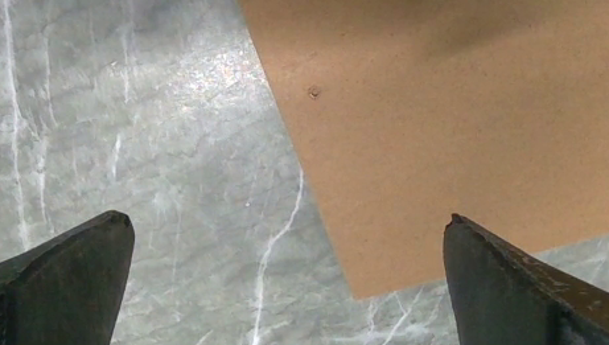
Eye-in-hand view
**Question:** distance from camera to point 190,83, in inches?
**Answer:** Looks like 7.7 inches.

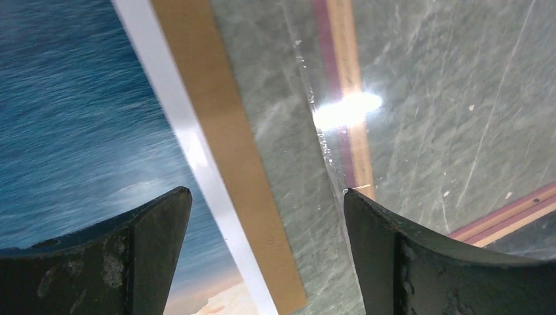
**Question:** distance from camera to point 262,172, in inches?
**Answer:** Looks like 8.5 inches.

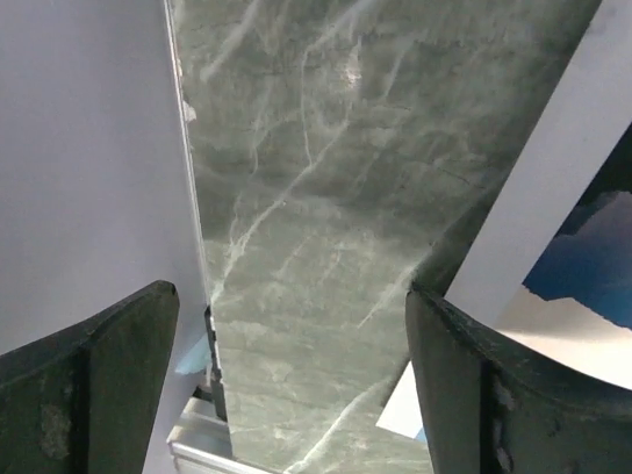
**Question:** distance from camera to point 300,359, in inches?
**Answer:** Looks like 7.5 inches.

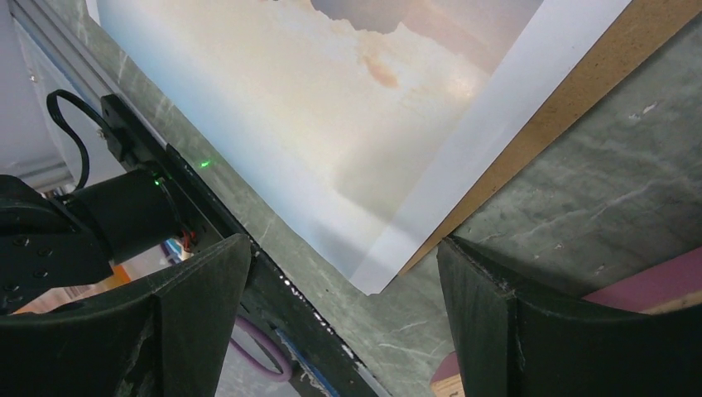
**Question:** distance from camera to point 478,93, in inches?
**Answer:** Looks like 4.6 inches.

